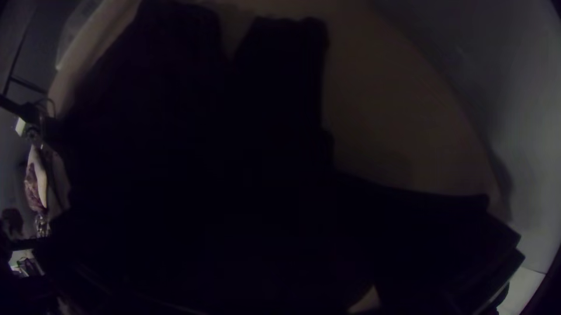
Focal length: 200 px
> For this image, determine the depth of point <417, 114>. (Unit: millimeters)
About 208 mm.
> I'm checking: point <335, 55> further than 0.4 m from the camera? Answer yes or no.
No.
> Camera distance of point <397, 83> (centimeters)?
About 21.5 cm.
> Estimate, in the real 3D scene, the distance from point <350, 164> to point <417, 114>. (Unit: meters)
About 0.111 m.
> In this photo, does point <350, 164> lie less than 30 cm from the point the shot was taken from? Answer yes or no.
Yes.
